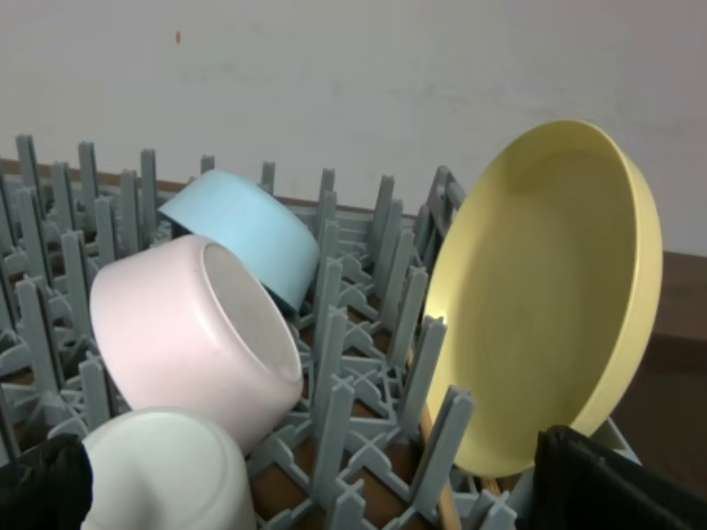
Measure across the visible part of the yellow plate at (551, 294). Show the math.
Real size ≈ 17.2 cm
Opposite edges: (483, 478), (599, 129)
Size in the image = √((599 - 483)² + (478 - 129)²) = 368 px
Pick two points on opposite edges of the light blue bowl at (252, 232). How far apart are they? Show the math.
Real size ≈ 10.1 cm
Opposite edges: (189, 184), (312, 279)
Size in the image = √((312 - 189)² + (279 - 184)²) = 155 px
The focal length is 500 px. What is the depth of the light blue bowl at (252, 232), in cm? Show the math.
Distance = focal length · real size / size in the image = 500 · 10.1 / 155 = 32.6 cm
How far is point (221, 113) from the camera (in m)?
0.571
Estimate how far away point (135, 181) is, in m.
0.400
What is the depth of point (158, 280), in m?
0.216
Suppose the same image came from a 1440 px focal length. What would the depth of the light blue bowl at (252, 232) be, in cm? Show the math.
Distance = focal length · real size / size in the image = 1440 · 10.1 / 155 = 93.8 cm
